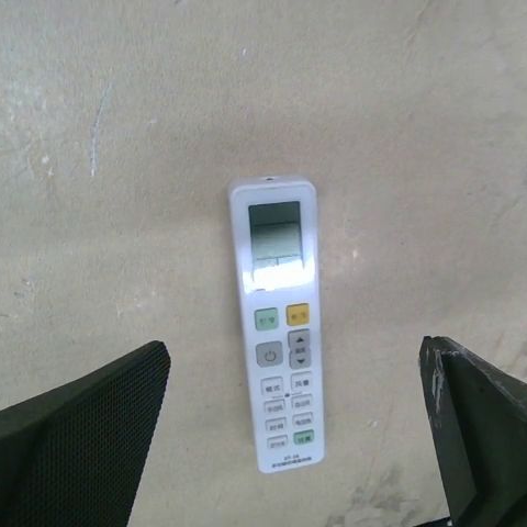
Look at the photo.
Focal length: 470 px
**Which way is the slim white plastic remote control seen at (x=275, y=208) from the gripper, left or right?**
For alignment with the slim white plastic remote control, the direction of travel is left.

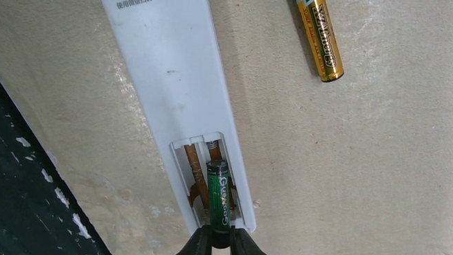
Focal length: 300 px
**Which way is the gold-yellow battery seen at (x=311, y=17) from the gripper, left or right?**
For alignment with the gold-yellow battery seen at (x=311, y=17), the direction of travel is right.

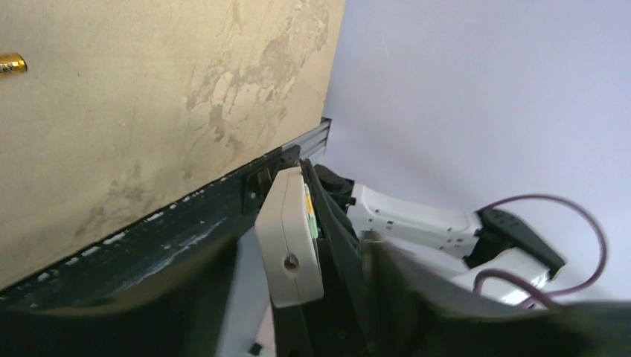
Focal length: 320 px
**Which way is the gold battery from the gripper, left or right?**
For alignment with the gold battery, the direction of travel is left.

